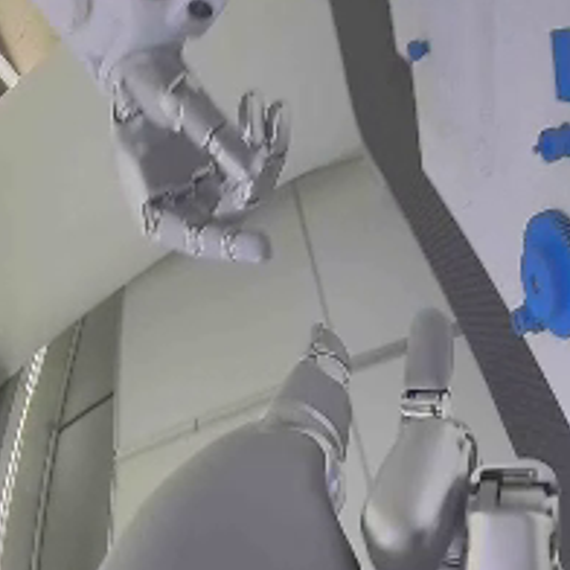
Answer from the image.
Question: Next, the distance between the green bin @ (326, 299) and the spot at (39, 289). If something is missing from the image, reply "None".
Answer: None

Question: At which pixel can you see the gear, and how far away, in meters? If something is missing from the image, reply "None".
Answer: (559, 274), 0.18 m

